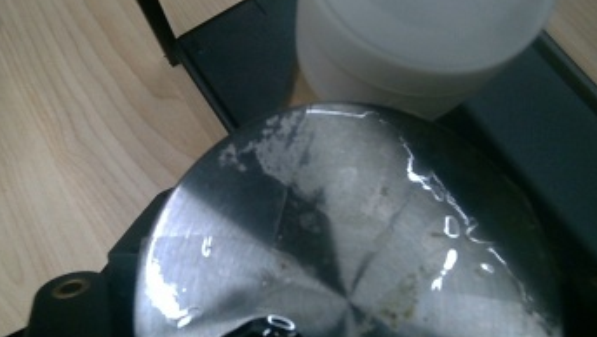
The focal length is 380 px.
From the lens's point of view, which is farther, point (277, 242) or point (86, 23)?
point (86, 23)

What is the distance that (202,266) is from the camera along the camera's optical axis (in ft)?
0.218

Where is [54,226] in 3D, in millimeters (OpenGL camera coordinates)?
(-150, -36, -222)

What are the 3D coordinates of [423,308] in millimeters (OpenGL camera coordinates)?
(21, -23, -63)

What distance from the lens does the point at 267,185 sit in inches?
2.80

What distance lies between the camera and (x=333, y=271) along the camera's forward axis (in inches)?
2.54

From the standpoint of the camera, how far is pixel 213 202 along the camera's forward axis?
0.071m

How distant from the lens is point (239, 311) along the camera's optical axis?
0.207ft

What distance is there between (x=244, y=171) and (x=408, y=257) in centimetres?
3.3

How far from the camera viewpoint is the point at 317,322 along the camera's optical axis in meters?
0.062

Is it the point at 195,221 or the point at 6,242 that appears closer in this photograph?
the point at 195,221

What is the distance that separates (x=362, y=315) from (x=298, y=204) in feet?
0.072

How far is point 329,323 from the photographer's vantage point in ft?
0.204

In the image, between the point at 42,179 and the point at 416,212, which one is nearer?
the point at 416,212

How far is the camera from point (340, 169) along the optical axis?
0.236 feet

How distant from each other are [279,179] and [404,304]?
3.1cm

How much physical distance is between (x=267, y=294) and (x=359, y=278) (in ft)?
0.052

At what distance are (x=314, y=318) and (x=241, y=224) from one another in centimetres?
2.1

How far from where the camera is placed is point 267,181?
7.2 cm

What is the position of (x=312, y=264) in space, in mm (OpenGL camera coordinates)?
(2, -17, -65)

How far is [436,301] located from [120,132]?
0.229m
